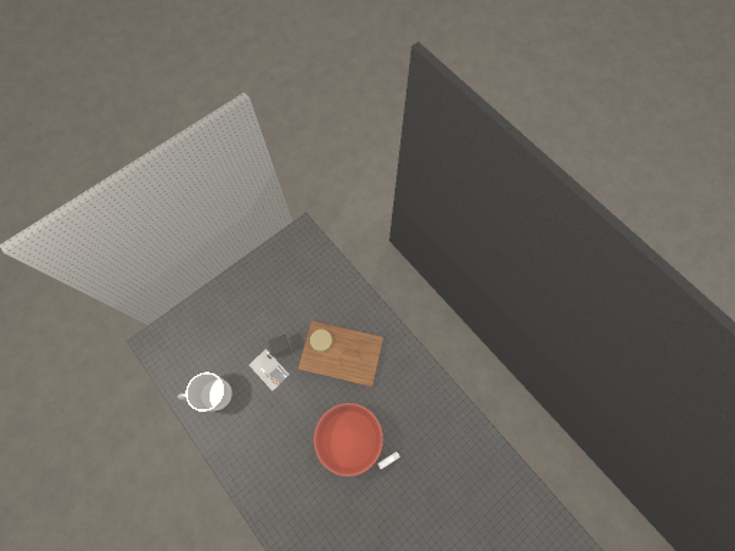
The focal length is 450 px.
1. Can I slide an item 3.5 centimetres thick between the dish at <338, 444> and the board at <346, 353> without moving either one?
Yes
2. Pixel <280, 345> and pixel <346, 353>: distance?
About 15.6 centimetres
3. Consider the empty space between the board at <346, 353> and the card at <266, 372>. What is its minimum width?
About 2.5 centimetres
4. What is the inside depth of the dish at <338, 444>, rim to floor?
About 4.0 centimetres
